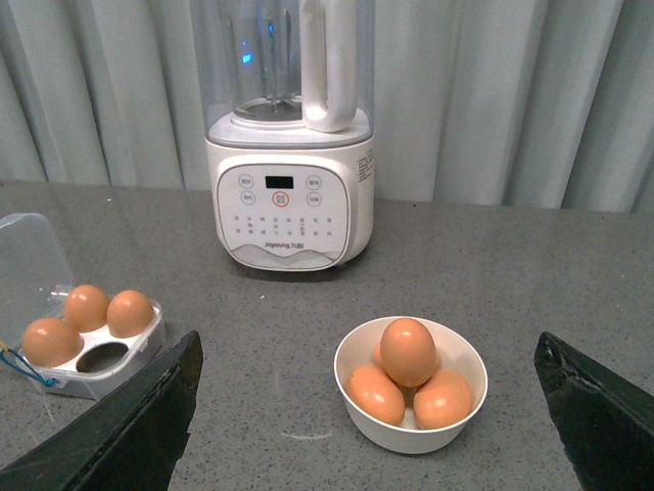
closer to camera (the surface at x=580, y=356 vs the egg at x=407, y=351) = the surface at x=580, y=356
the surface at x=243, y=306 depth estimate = 465 mm
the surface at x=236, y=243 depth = 476 mm
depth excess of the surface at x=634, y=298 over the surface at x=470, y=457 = 167 mm
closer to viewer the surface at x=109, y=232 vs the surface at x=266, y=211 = the surface at x=266, y=211
